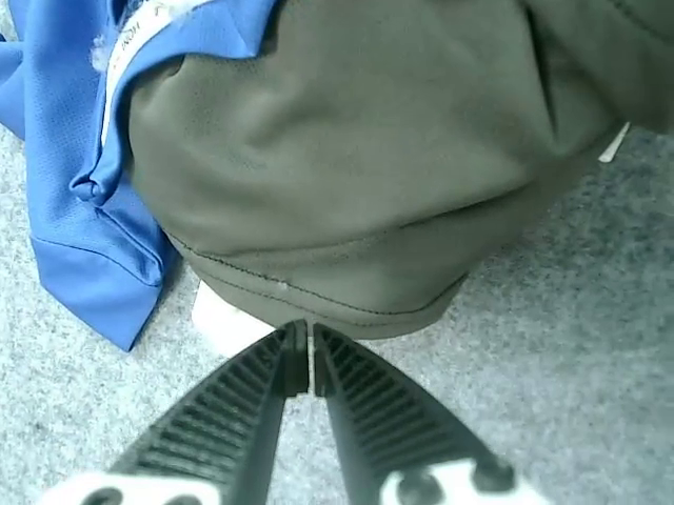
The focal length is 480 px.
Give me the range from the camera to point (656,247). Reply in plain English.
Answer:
It's roughly 15.9 cm from the lens.
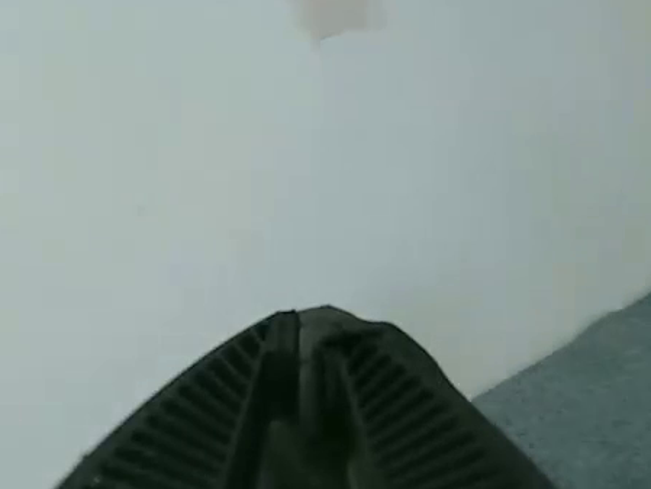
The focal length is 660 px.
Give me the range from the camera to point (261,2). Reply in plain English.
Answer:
It's roughly 31.1 cm from the lens.
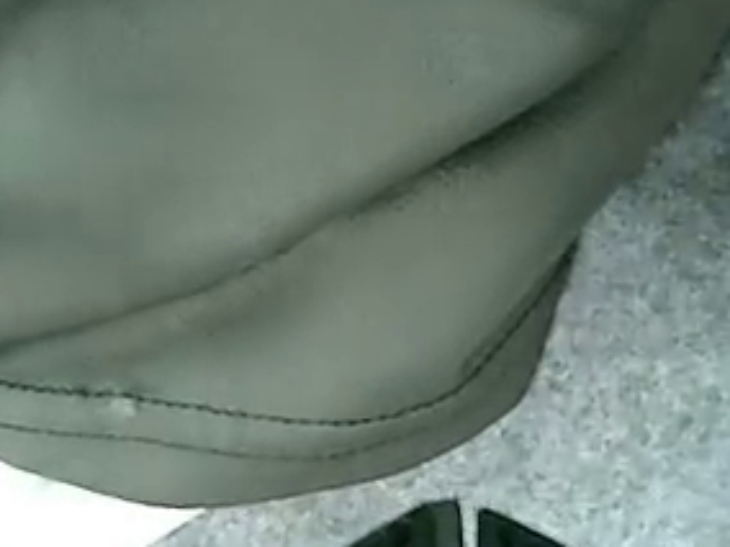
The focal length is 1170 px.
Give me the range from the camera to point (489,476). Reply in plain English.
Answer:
It's roughly 18.5 cm from the lens.
